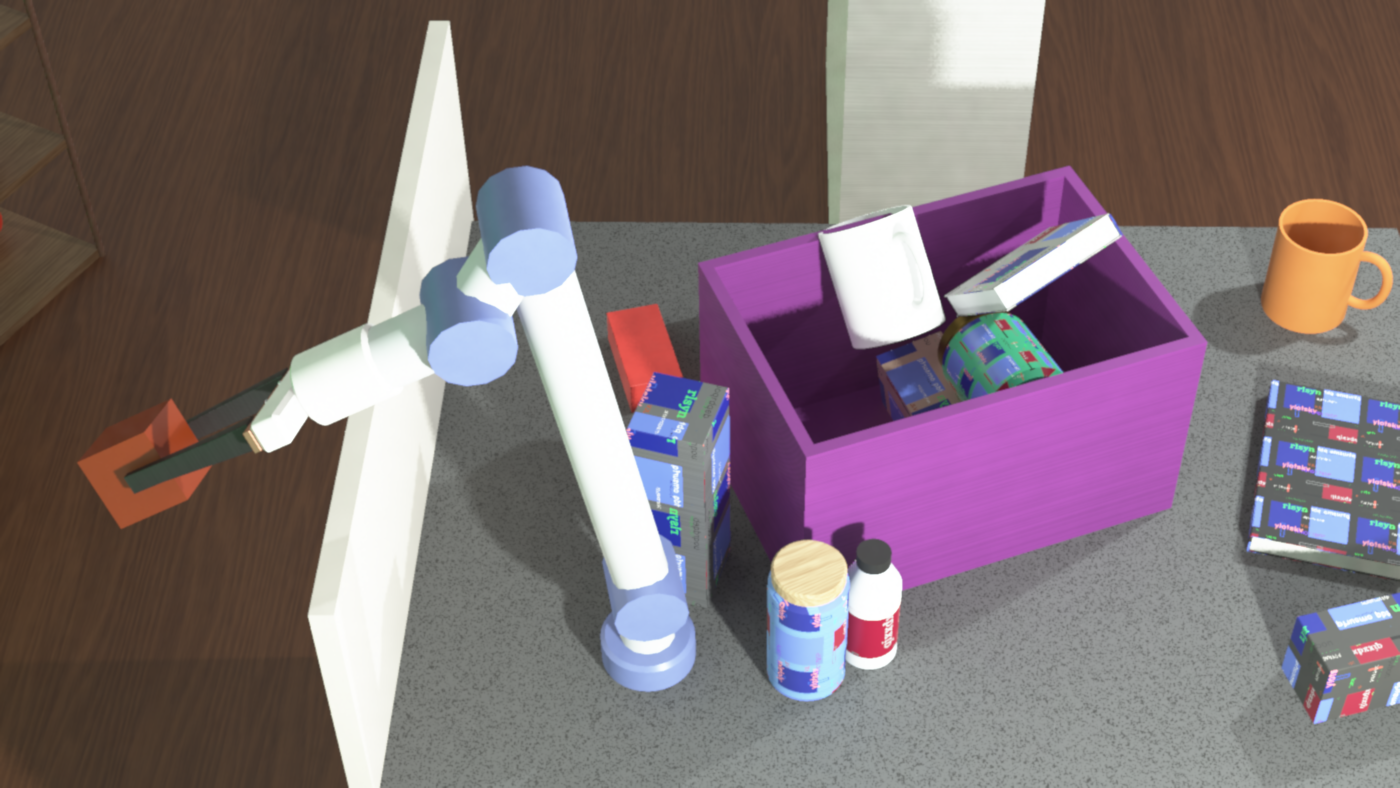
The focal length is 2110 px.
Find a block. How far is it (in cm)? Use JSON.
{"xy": [137, 452], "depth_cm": 156.8}
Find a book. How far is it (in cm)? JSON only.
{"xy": [1033, 265], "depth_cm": 180.5}
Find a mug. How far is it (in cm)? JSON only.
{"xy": [882, 278], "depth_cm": 190.9}
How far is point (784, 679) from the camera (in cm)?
183.5
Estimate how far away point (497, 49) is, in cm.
385.5
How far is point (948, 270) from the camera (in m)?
2.04
